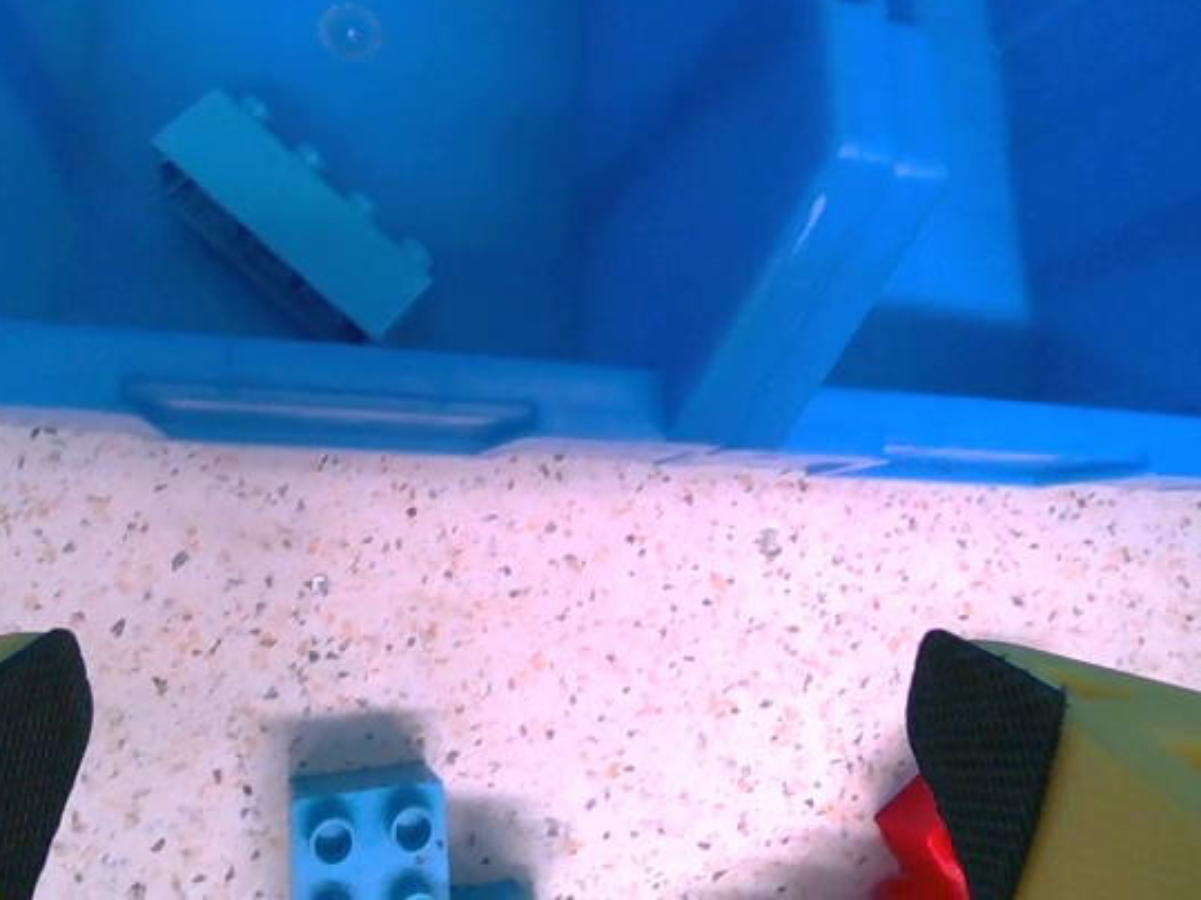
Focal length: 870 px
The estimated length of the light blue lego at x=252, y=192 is 6 centimeters.
